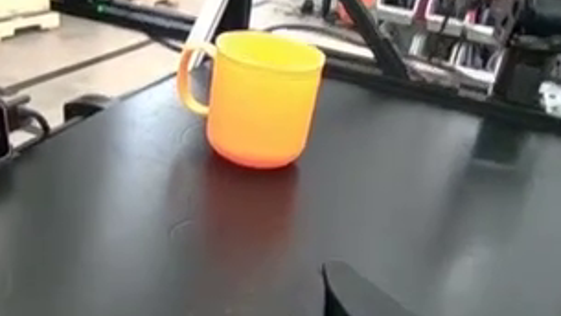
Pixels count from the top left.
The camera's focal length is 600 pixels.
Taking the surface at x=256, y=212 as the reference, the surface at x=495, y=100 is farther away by 29.0 cm.
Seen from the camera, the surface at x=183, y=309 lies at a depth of 32.2 cm.
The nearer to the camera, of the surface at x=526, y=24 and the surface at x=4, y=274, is the surface at x=4, y=274.
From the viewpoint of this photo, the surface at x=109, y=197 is 41.6 cm away.
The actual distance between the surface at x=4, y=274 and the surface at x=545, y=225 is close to 39.5 cm.
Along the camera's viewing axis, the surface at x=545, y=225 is 47.8 cm out.
